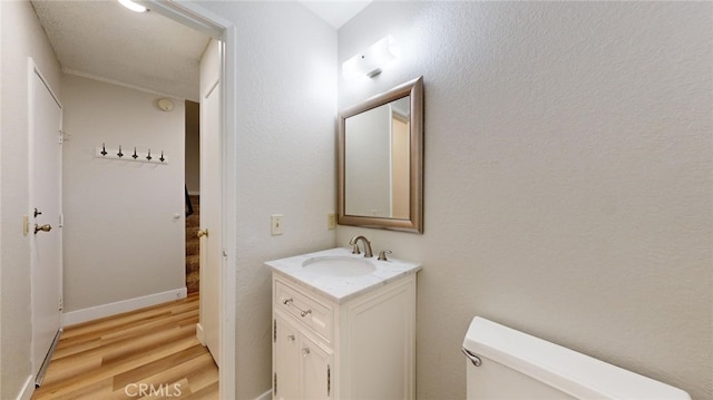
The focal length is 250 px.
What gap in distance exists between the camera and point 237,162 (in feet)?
4.15

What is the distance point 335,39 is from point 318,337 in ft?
5.91

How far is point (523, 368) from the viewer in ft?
2.48

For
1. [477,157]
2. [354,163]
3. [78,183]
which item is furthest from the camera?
[78,183]

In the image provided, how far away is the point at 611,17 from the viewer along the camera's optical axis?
77 centimetres

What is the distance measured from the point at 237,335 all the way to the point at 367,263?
0.77m

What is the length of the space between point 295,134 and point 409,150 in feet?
2.26

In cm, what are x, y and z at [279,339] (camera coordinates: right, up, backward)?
(-38, -69, -122)

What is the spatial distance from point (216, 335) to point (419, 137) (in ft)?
6.05

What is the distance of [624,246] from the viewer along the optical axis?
75cm

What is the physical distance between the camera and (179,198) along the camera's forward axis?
2768mm

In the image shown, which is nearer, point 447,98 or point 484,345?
point 484,345

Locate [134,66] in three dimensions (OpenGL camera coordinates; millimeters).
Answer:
(-1901, 1143, -2121)

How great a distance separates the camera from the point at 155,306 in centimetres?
258

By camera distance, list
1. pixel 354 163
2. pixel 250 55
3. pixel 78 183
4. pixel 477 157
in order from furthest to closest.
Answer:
pixel 78 183, pixel 354 163, pixel 250 55, pixel 477 157

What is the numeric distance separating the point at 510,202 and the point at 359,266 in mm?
807

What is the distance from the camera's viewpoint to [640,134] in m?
0.73

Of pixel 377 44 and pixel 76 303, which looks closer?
pixel 377 44

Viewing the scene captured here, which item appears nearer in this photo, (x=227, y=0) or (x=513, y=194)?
(x=513, y=194)

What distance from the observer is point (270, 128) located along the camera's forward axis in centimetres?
138

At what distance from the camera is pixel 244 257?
4.26 feet

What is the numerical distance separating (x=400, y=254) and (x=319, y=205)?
61cm

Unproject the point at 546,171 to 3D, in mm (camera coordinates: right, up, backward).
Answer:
(682, 104, -891)
